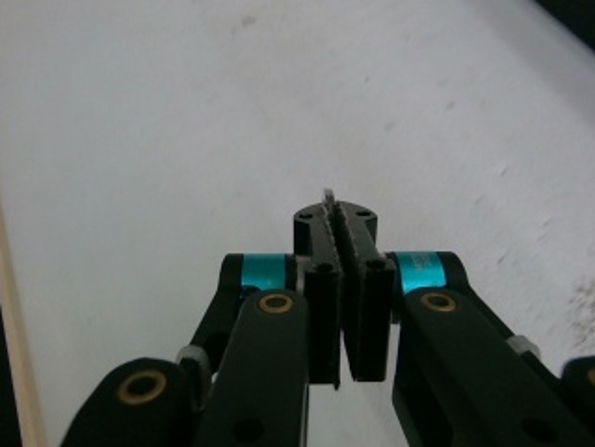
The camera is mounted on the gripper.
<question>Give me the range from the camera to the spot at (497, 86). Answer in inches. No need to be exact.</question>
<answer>8 inches</answer>
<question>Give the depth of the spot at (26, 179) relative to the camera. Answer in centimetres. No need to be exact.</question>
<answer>21 centimetres</answer>
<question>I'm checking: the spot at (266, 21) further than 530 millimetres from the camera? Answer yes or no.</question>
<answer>no</answer>
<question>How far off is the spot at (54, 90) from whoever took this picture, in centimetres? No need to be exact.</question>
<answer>23 centimetres</answer>
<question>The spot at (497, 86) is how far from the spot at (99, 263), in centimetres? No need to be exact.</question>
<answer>21 centimetres</answer>
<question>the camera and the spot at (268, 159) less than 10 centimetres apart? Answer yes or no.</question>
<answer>no</answer>
